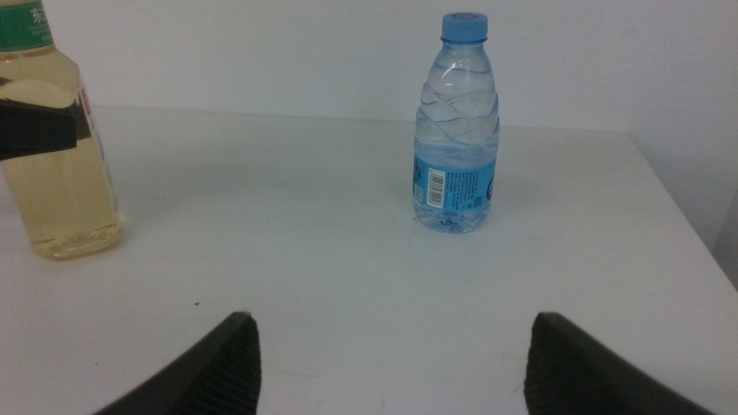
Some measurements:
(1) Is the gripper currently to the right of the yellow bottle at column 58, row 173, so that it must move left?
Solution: yes
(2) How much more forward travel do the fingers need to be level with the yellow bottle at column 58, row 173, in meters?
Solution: 0.243
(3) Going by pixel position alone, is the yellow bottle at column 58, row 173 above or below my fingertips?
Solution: above
